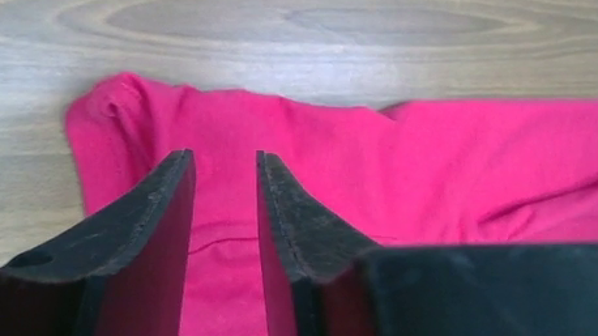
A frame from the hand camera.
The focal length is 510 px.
Only counting the approach direction, the pink cloth @ column 410, row 178 is forward of the fingertip plane by 75 millimeters.
To line up with the pink cloth @ column 410, row 178, the gripper must shift right.
